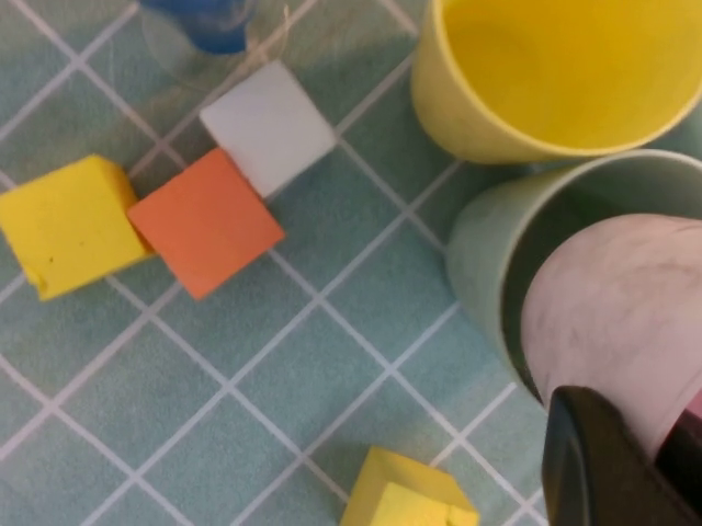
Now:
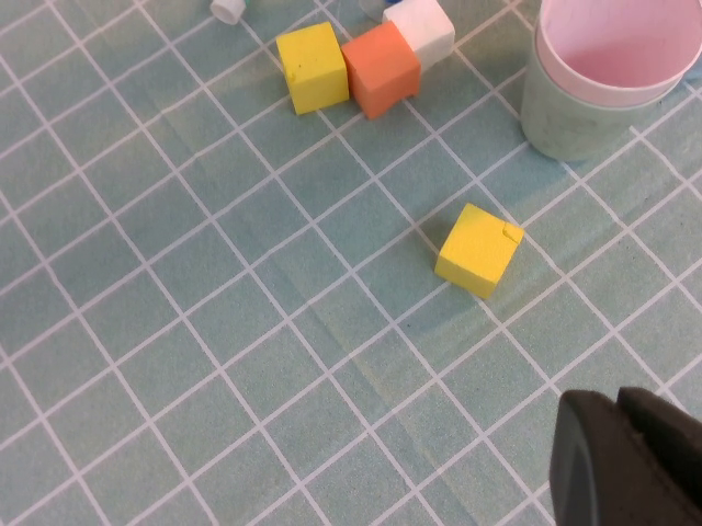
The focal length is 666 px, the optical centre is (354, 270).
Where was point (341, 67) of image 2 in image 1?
[135, 253]
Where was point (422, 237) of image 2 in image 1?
[317, 473]
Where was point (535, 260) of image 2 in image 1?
[485, 486]
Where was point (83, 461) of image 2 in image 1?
out of view
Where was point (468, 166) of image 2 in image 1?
[377, 346]
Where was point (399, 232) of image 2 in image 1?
[280, 472]
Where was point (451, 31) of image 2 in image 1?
[331, 140]
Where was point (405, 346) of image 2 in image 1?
out of view
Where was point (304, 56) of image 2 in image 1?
[57, 237]
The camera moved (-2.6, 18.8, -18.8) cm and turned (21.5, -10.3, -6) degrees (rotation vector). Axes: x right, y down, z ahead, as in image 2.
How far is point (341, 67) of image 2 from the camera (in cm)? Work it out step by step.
In image 1: (135, 253)
Lens distortion: small
Without the rotation = (135, 253) rotated by (-21.5, 10.3, 6) degrees = (244, 491)
Disparity in y = 491 − 67 = 424 px
Pixels from centre = 491 − 270 = 221 px
Depth = (focal length × move down − pixels from centre × move ahead) / disparity = (666 × 18.8 − 221 × (-18.8)) / 424 = (12520.8 − (-4154.8)) / 424 = 16675.6 / 424 = 39.3 cm
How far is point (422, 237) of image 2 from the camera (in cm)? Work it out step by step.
In image 1: (317, 473)
Lens distortion: small
Without the rotation = (317, 473) rotated by (-21.5, 10.3, 6) degrees = (402, 801)
Disparity in y = 801 − 237 = 564 px
Pixels from centre = 801 − 270 = 531 px
Depth = (focal length × move down − pixels from centre × move ahead) / disparity = (666 × 18.8 − 531 × (-18.8)) / 564 = (12520.8 − (-9982.8)) / 564 = 22503.6 / 564 = 39.9 cm
